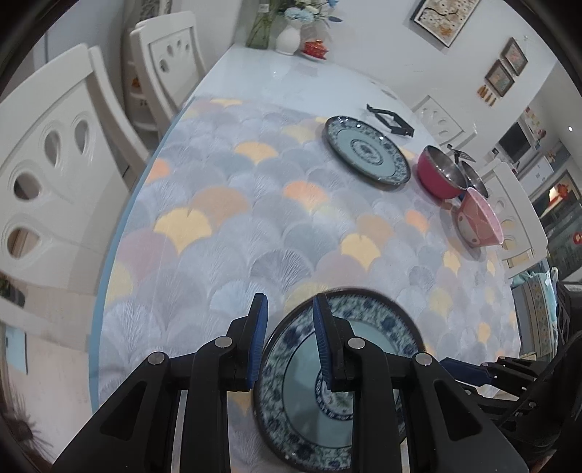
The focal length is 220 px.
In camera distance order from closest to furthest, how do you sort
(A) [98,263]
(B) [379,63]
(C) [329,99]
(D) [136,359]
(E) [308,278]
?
(D) [136,359]
(E) [308,278]
(A) [98,263]
(C) [329,99]
(B) [379,63]

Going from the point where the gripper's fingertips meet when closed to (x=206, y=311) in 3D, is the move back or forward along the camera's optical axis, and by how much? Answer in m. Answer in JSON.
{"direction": "forward", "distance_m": 0.036}

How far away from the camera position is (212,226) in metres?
0.204

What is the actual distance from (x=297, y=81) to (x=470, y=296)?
63.4cm

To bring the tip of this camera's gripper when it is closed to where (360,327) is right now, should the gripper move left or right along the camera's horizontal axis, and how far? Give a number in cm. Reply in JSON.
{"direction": "right", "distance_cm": 6.5}

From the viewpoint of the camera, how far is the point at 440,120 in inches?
26.62

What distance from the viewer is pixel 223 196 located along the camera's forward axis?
0.737 ft

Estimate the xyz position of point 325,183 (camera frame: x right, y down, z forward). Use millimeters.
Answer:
(48, -78, 282)

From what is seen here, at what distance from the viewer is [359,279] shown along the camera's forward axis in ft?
0.738

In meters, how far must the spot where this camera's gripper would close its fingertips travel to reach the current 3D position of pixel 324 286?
0.086

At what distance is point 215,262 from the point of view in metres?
0.189

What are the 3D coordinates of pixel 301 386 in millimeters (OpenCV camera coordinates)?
(10, 111, 147)

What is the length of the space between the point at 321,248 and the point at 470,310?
0.925ft

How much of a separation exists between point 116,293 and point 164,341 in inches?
2.35

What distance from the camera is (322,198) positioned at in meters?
0.266

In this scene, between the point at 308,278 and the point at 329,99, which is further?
the point at 329,99

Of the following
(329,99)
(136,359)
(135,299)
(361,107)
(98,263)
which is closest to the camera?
(136,359)

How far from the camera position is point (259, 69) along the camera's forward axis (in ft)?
1.576

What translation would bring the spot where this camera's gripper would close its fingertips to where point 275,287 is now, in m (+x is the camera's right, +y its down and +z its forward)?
(-0.011, 0.005, 0.065)

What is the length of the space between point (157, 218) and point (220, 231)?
2.60 inches

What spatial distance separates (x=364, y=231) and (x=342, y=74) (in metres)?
0.798

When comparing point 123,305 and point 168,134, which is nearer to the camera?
point 123,305

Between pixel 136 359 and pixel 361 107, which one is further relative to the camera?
pixel 361 107

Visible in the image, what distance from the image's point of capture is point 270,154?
0.914ft

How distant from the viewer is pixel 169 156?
0.226 metres

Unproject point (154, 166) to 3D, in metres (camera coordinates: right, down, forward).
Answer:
(-0.155, -0.088, 0.213)

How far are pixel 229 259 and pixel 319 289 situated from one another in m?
0.087
